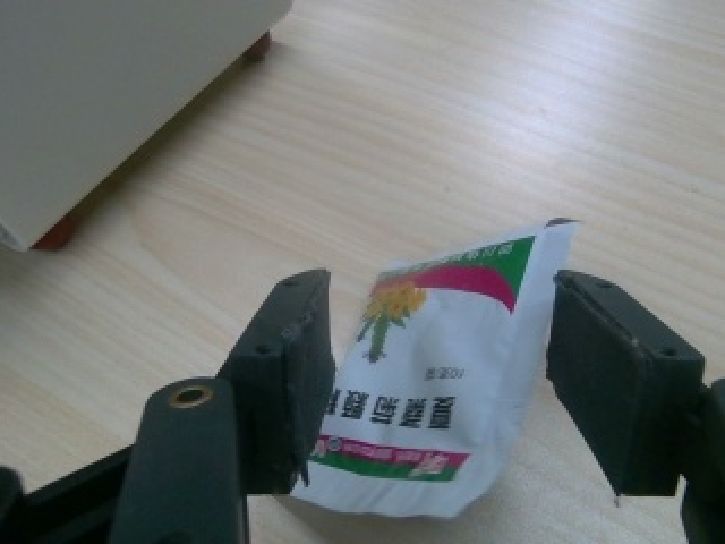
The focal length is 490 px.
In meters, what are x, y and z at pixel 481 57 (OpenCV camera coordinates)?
(0.058, -0.105, 0.236)

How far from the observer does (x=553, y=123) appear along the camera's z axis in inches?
8.31

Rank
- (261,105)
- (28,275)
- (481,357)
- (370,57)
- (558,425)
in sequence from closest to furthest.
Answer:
(481,357), (558,425), (28,275), (261,105), (370,57)

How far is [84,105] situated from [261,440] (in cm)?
12.3

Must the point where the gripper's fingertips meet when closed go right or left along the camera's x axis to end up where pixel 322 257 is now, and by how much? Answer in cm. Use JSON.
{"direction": "left", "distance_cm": 3.0}

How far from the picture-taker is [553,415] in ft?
0.46

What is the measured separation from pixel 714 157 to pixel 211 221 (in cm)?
20.8

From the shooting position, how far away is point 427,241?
0.17 metres

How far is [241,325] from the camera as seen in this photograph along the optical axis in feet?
0.52

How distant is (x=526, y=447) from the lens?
0.441 ft

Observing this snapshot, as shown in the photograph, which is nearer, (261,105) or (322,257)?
(322,257)

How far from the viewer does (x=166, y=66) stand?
0.17 meters

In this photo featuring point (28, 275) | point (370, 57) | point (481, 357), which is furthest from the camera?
point (370, 57)

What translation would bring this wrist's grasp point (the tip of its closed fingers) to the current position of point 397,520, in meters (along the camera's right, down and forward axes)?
(-0.007, 0.057, 0.013)

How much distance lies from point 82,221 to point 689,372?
187 mm

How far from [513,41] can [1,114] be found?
0.22m

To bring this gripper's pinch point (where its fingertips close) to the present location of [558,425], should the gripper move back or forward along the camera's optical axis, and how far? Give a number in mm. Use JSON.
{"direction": "forward", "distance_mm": 27}

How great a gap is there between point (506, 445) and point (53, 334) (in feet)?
0.45

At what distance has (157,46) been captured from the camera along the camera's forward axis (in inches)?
6.42

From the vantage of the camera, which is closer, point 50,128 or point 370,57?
point 50,128

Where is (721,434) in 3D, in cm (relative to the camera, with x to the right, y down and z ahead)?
(4.6, 2.1, 5.9)

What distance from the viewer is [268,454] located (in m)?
0.07

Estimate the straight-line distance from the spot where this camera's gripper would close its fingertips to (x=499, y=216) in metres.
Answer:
0.08

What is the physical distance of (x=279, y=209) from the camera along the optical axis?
0.18 meters

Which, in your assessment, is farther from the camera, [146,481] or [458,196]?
[458,196]

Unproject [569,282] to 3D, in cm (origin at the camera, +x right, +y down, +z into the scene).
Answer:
(4.0, 0.2, 9.3)

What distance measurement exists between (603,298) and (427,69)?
17.7 cm
